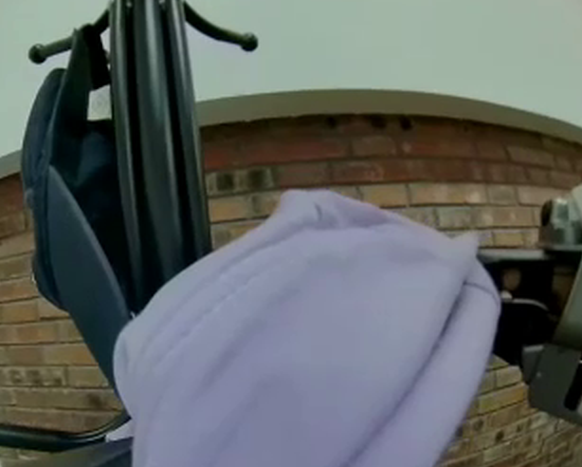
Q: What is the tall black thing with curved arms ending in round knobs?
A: It's a coat rack.
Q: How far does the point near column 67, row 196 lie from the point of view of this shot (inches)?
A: Around 4.6 inches.
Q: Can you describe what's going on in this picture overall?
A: A pale lavender piece of fabric fills the middle of the view, in front of a black stand with curved, knob-tipped hooks. Something dark navy hangs from the stand on the left, and dark mechanical parts show at the right edge. Behind it all is a brick wall with a pale, plain surface above it.
